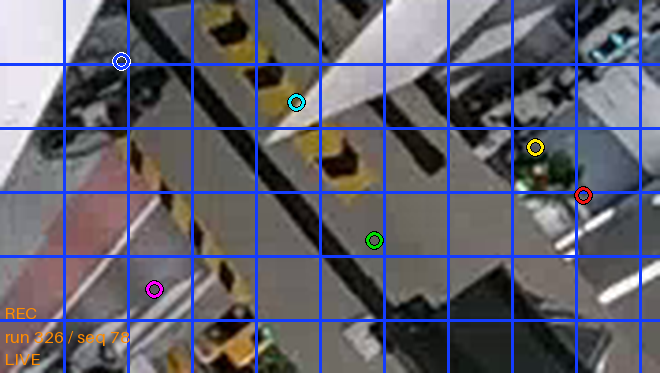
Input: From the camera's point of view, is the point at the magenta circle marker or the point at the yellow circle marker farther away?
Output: The point at the yellow circle marker
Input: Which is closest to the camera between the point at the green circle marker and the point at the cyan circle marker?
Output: The point at the cyan circle marker
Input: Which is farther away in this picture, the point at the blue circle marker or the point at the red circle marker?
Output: The point at the red circle marker
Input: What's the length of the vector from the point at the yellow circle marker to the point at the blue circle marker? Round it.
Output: 37 feet
